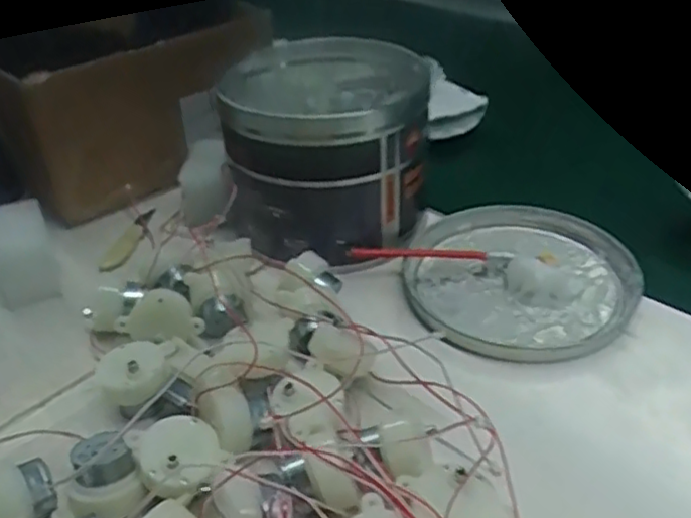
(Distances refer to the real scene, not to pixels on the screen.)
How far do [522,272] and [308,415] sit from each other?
0.17 m

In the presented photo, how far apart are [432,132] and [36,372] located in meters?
0.34

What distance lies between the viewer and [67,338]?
45.8 centimetres

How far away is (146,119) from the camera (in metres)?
0.49

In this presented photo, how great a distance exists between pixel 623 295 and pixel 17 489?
1.033 feet

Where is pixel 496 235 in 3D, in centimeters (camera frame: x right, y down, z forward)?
(9.9, -1.6, 44.9)

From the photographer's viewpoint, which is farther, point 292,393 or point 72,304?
point 72,304

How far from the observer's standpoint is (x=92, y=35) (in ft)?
1.79

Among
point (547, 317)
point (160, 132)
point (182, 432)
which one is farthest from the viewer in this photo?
point (160, 132)

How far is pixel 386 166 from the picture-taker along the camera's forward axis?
1.275 ft

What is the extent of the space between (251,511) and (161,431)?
0.06 metres

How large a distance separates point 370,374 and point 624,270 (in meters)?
0.17

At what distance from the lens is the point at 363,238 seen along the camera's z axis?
16.86 inches

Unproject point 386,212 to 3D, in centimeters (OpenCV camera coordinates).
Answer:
(2.4, -2.8, 40.9)

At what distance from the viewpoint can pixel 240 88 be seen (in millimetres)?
455

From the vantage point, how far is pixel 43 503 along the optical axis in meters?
0.28

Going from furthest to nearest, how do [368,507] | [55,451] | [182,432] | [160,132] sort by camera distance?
1. [160,132]
2. [55,451]
3. [182,432]
4. [368,507]

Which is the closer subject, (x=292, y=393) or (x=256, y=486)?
(x=256, y=486)

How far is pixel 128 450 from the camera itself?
28.1cm

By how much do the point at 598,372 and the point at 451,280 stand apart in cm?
10.3

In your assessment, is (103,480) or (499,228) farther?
(499,228)

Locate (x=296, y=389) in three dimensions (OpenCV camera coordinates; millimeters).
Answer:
(-22, 57, 302)

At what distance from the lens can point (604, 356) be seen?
1.153 ft
